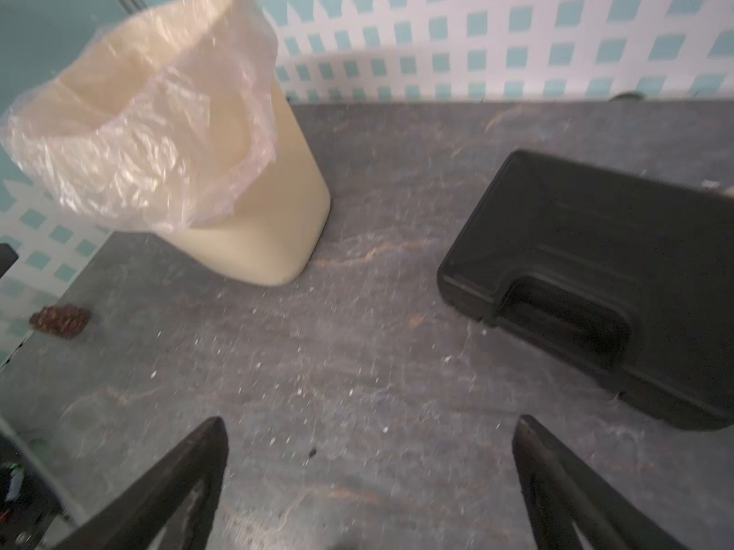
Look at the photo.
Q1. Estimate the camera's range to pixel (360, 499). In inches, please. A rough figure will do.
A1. 12 inches

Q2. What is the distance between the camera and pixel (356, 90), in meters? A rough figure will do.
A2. 0.63 meters

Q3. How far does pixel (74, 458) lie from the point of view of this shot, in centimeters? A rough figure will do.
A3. 42 centimeters

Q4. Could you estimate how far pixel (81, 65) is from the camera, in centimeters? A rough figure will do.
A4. 33 centimeters

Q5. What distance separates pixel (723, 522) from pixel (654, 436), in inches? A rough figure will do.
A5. 2 inches

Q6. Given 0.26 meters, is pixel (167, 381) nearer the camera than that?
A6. Nope

